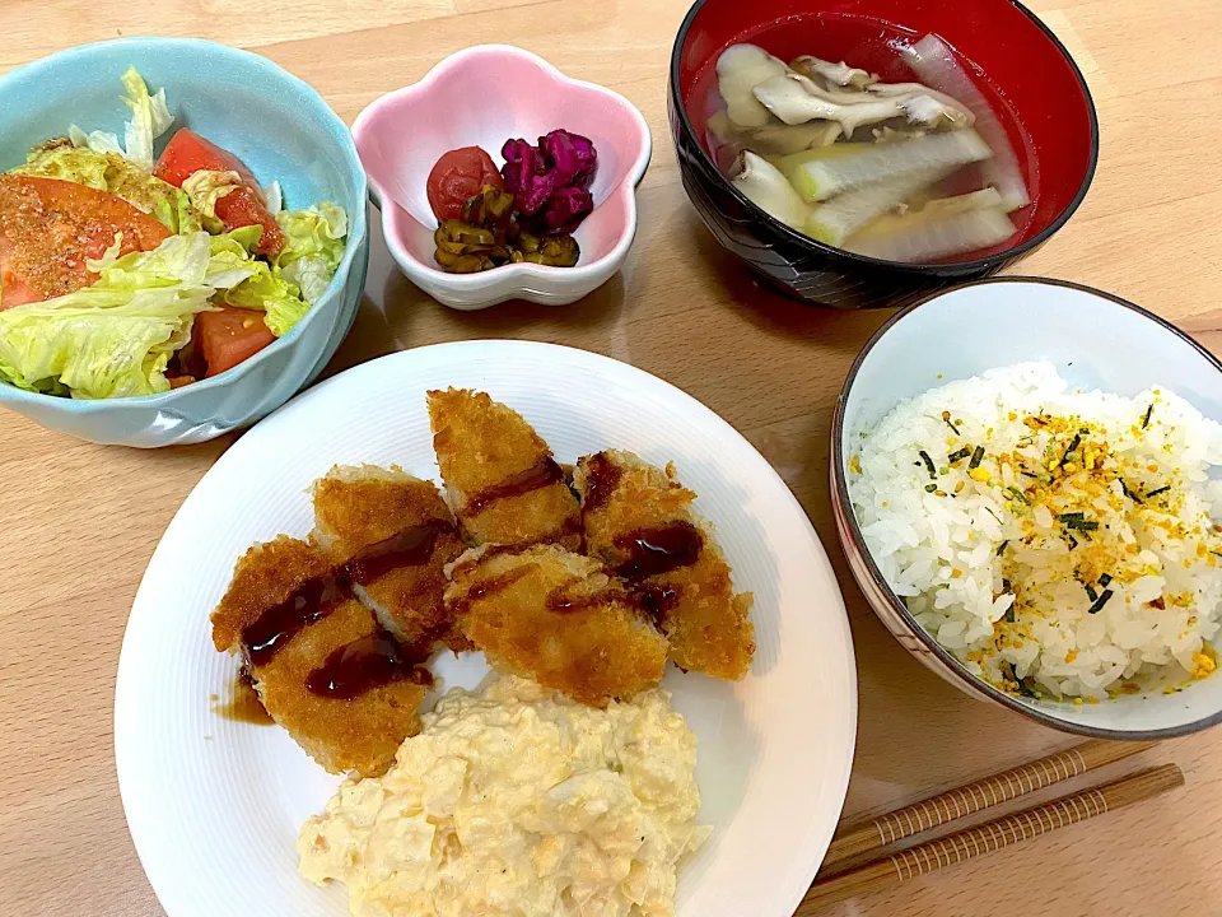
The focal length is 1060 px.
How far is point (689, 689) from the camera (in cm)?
30.3
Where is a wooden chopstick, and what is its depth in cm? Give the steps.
Position in the image: (974, 797)
Edge pixels: (824, 859), (1150, 741)
Span in pixels = √((1150 − 824)² + (859 − 741)²) = 347 px
Actual span ≈ 9.8 cm
Distance = focal length × actual span ÷ span in pixels = 1060 × 9.8 ÷ 347 = 29.9 cm
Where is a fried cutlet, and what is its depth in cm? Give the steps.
Position in the image: (311, 647)
Edge pixels: (245, 555), (387, 764)
Span in pixels = √((387 − 245)² + (764 − 555)²) = 253 px
Actual span ≈ 6.8 cm
Distance = focal length × actual span ÷ span in pixels = 1060 × 6.8 ÷ 253 = 28.5 cm
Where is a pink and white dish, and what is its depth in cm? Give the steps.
Position in the image: (485, 121)
Edge pixels: (353, 134), (635, 200)
Span in pixels = √((635 − 353)² + (200 − 134)²) = 290 px
Actual span ≈ 9.7 cm
Distance = focal length × actual span ÷ span in pixels = 1060 × 9.7 ÷ 290 = 35.5 cm
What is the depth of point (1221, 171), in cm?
40.5
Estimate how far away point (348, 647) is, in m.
0.286
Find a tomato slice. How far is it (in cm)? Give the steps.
Position in the image: (234, 201)
Edge pixels: (171, 139), (283, 241)
Span in pixels = √((283 − 171)² + (241 − 139)²) = 151 px
Actual span ≈ 4.7 cm
Distance = focal length × actual span ÷ span in pixels = 1060 × 4.7 ÷ 151 = 33.0 cm
